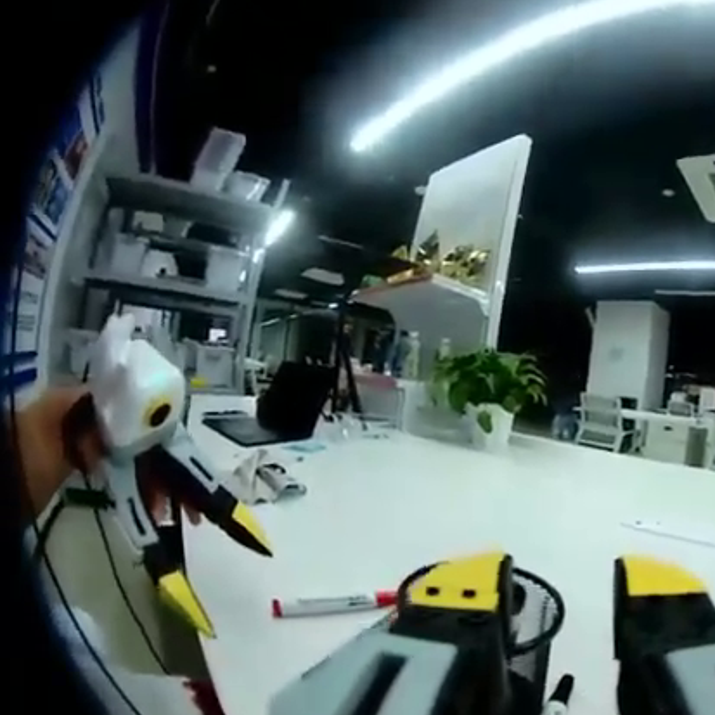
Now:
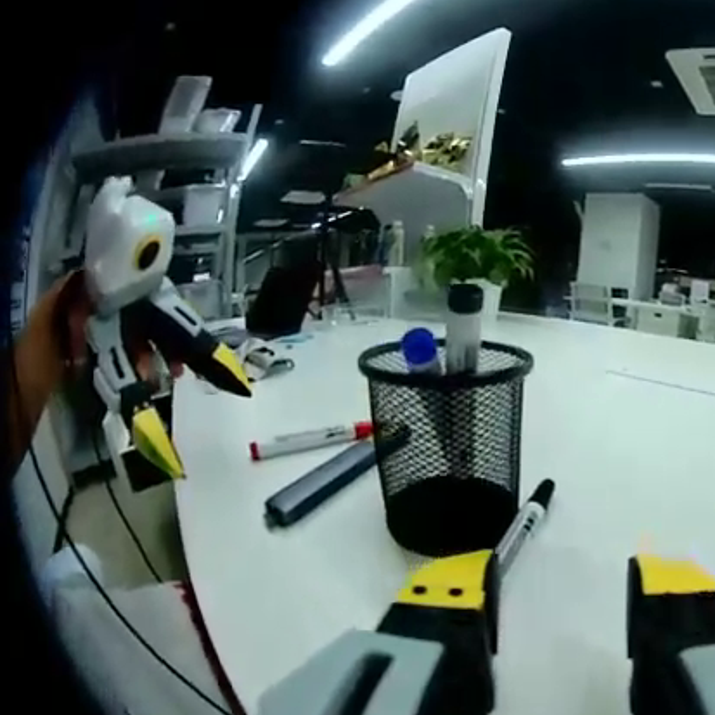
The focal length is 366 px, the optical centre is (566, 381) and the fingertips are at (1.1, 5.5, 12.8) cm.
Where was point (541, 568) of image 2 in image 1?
out of view
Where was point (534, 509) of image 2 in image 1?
[557, 709]
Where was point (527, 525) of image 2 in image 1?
out of view
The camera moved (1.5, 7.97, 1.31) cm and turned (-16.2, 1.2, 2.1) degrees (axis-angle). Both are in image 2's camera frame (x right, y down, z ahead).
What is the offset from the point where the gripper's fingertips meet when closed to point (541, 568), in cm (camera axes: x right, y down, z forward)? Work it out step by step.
In image 1: out of view, so can't triangulate
Depth ≈ 16.5 cm
Right of the camera ≈ -1.3 cm
Down from the camera ≈ 9.4 cm
Offset = (right, down, depth) − fingertips = (-1.3, 9.4, 16.5) − (1.1, 5.5, 12.8) = (-2.4, 3.9, 3.7) cm
Between the fingers? no
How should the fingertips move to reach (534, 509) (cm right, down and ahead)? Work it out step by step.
In image 1: (557, 709)
Lens distortion: too large to triangulate
Depth ≈ 19.2 cm
Right of the camera ≈ -1.8 cm
Down from the camera ≈ 7.1 cm
Offset = (right, down, depth) − fingertips = (-1.8, 7.1, 19.2) − (1.1, 5.5, 12.8) = (-2.9, 1.6, 6.4) cm
Between the fingers? no
